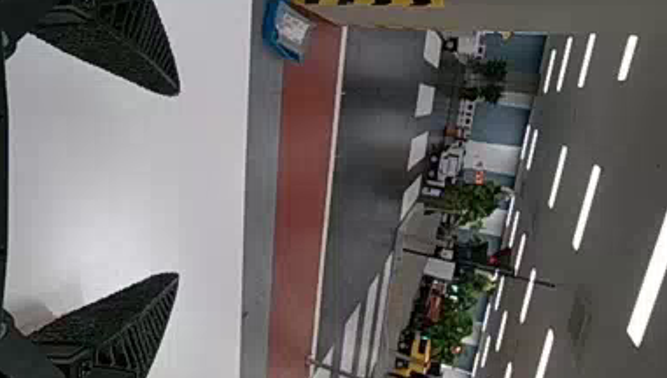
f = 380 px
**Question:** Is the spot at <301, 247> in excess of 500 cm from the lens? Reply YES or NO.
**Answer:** NO.

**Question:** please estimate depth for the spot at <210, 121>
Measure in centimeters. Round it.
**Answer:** About 38 cm.

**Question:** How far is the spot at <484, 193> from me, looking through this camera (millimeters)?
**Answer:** About 9102 mm.

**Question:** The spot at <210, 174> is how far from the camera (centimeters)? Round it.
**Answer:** About 40 cm.

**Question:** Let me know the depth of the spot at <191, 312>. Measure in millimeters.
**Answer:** About 416 mm.

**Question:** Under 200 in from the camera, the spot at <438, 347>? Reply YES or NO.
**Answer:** NO.

